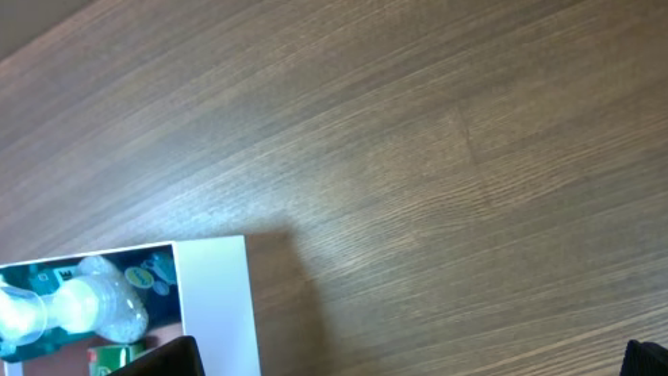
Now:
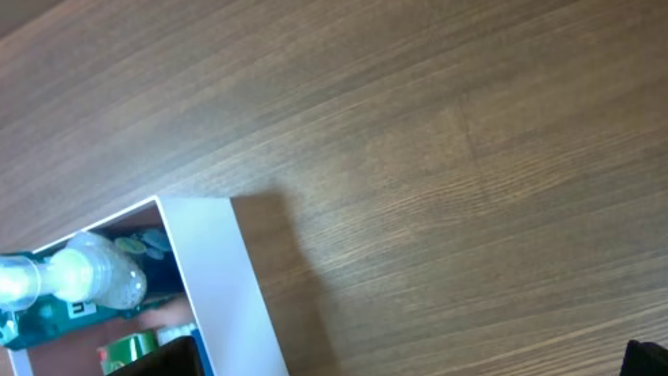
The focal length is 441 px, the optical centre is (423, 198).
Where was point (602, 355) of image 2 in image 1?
[609, 357]
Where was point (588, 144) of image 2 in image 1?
[589, 146]
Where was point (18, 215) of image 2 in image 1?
[26, 230]
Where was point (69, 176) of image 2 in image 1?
[75, 190]
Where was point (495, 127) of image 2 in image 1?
[496, 132]
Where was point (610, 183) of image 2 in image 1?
[612, 185]
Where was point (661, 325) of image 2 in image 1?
out of view
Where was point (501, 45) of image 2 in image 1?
[499, 50]
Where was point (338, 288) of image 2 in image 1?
[343, 296]
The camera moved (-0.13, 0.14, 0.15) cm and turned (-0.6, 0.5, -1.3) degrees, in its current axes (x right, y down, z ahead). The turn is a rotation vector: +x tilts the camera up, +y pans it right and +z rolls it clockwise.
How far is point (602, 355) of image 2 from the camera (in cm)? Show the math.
Same point in image 1: (609, 357)
Lens distortion: small
With the camera's turn undone = (609, 357) rotated by (0.6, -0.5, 1.3) degrees = (600, 355)
Parallax in x = 600 − 602 = -2 px, too small to triangulate
Depth by eye ≈ 36.4 cm
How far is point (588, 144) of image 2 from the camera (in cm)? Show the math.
Same point in image 1: (589, 146)
Lens distortion: small
With the camera's turn undone = (589, 146) rotated by (0.6, -0.5, 1.3) degrees = (586, 145)
Parallax in x = 586 − 588 = -2 px, too small to triangulate
Depth by eye ≈ 36.9 cm
